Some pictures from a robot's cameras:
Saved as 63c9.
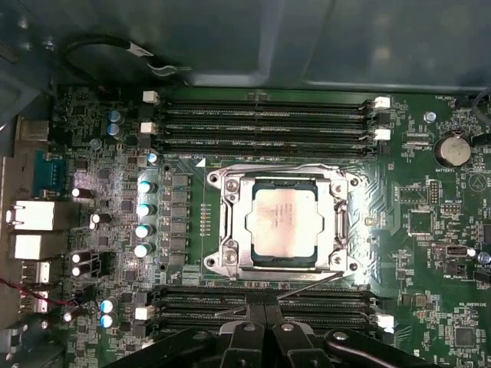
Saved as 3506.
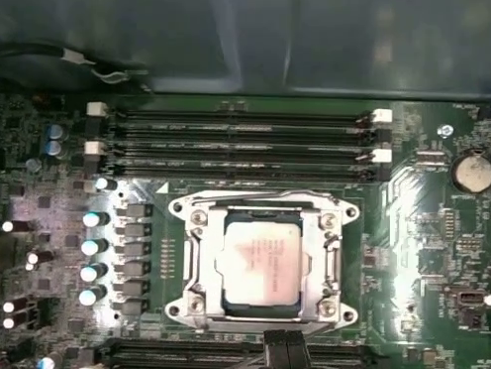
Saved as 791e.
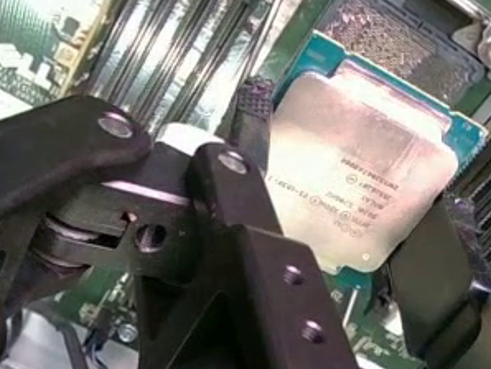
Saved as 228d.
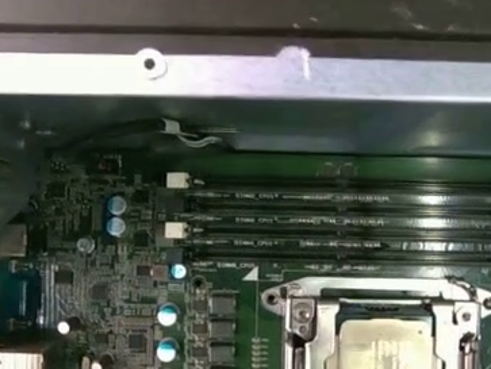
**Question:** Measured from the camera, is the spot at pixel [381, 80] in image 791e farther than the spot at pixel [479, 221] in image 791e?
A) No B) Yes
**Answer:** A)

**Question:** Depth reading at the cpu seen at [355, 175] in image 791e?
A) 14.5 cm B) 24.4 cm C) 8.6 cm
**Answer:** A)

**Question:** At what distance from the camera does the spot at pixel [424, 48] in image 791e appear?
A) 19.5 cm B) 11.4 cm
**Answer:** A)

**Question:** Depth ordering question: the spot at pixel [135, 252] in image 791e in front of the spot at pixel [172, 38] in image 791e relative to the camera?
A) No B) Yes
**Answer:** B)

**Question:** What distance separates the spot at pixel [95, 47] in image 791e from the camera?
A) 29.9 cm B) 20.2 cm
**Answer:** B)

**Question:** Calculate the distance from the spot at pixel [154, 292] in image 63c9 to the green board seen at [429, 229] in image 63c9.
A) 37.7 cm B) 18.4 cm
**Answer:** B)

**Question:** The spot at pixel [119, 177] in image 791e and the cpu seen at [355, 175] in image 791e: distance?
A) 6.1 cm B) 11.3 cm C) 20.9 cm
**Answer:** A)

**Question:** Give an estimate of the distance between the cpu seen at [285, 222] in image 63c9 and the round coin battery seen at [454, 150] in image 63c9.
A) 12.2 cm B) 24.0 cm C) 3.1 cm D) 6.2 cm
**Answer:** A)

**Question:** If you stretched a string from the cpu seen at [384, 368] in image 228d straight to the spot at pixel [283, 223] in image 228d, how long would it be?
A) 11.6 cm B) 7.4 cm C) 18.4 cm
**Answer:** B)

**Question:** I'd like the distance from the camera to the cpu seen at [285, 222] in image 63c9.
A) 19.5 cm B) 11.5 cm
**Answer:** A)

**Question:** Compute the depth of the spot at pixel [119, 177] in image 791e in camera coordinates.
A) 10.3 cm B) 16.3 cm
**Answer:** A)

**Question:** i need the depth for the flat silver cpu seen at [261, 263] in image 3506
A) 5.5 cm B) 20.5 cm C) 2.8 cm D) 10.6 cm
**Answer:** B)

